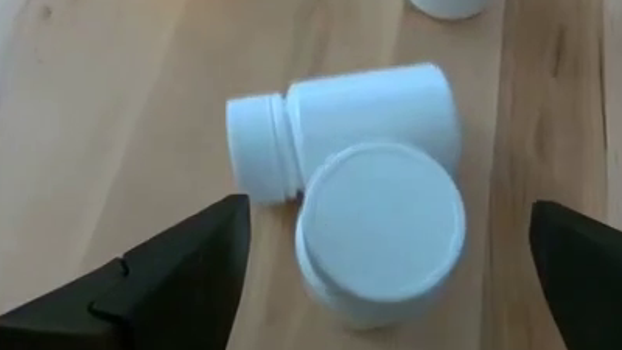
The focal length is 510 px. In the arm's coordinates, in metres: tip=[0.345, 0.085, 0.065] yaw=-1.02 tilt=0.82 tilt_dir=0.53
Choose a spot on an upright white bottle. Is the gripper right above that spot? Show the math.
Upright white bottle: at (381, 240)
Spot straight below the gripper: (399, 226)
Offset right in the image ~ -0.005 m
Offset up in the image ~ -0.004 m
Image right, in the arm's axes = (cos(yaw), sin(yaw)) = (cos(-1.02), sin(-1.02)) = (0.523, -0.852)
Image up, in the arm's axes = (-sin(yaw), cos(yaw)) = (0.852, 0.523)
Move = offset right * image right + offset up * image up = -0.005 * (0.523, -0.852) + (-0.004) * (0.852, 0.523) = (-0.006, 0.002) m
Target = tip + move = (0.345, 0.085) + (-0.006, 0.002) = (0.339, 0.087) m
Length of the move = sqrt((-0.006)**2 + 0.002**2) = 0.006 m
Lined up (within 0.02 m)? 0.006 < 0.02, so yes
